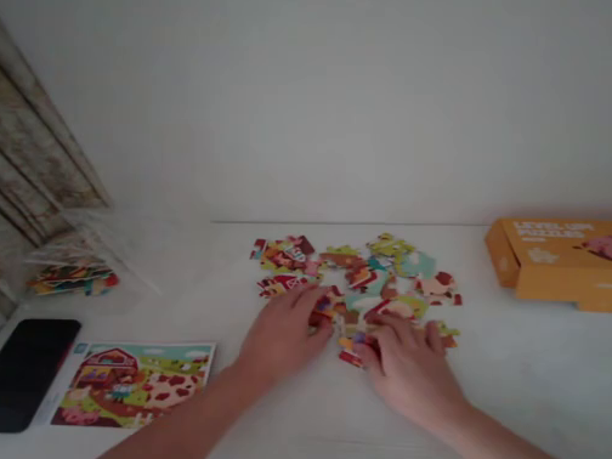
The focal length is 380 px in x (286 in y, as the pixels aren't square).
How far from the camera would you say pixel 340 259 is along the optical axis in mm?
561

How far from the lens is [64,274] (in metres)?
0.523

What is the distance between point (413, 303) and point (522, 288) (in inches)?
5.46

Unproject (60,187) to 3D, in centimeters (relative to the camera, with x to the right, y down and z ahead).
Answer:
(-36.7, -8.2, 56.6)

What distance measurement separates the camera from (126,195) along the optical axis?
0.602m

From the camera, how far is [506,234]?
52.6cm

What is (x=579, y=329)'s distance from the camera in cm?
46.0

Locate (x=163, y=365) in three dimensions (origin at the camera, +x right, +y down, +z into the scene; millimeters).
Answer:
(-169, 213, 429)

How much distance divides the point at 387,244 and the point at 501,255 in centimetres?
15.8

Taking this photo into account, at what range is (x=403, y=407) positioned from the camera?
0.355m

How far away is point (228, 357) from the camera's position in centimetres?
44.3

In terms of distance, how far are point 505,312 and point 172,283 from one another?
0.441 metres

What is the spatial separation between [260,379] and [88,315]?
27.6 cm

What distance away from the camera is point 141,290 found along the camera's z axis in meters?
0.482

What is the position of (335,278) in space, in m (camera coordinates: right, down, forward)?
(0.042, 0.093, 0.530)

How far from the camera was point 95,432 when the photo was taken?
14.65 inches

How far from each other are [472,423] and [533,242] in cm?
31.3
